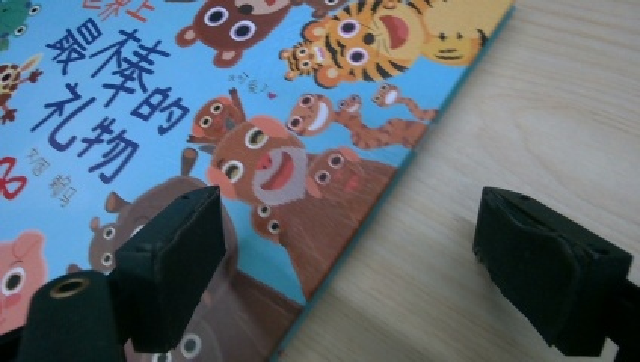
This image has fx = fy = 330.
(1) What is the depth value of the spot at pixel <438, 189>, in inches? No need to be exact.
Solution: 5 inches
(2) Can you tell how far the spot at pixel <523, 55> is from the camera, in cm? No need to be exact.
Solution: 13 centimeters
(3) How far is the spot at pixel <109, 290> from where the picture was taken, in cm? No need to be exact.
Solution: 6 centimeters
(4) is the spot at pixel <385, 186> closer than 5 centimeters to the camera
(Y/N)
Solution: N
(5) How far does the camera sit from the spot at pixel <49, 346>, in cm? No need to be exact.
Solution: 5 centimeters
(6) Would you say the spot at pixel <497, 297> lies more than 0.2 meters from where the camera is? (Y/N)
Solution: N
